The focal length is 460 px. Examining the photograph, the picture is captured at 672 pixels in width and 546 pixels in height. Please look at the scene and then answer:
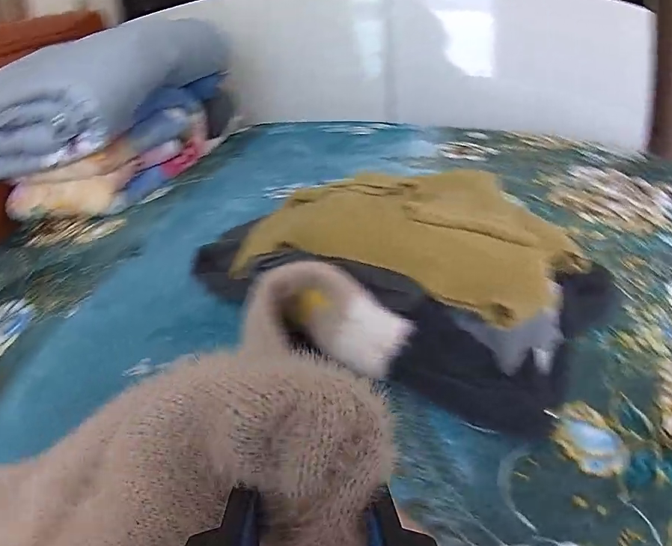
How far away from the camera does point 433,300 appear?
401 mm

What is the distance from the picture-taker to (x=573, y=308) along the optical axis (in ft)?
1.57

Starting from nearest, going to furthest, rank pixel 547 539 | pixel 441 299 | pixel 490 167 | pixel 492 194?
pixel 547 539, pixel 441 299, pixel 492 194, pixel 490 167

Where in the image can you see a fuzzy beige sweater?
[232,448]

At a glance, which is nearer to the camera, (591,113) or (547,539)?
(547,539)

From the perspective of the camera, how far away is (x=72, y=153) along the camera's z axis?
0.85 m

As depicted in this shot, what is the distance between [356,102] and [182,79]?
0.76 metres

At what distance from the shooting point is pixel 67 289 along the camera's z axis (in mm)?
702

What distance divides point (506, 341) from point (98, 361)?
0.48m

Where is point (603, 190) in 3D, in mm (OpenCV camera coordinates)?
(601, -218, 911)

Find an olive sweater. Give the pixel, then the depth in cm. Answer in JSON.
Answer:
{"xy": [420, 231], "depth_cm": 43.4}

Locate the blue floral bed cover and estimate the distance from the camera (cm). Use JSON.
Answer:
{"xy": [68, 342], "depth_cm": 56.5}

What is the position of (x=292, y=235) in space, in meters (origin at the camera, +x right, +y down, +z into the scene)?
(-0.045, -0.041, 0.493)

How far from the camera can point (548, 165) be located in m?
1.05

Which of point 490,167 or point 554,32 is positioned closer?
point 490,167

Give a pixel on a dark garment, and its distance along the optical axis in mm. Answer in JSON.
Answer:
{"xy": [480, 350], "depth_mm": 405}

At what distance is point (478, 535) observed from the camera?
0.945 ft

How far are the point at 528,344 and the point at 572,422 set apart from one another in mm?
85

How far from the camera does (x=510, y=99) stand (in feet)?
5.20

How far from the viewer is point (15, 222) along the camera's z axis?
3.422ft

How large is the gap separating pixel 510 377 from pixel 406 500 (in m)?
0.15
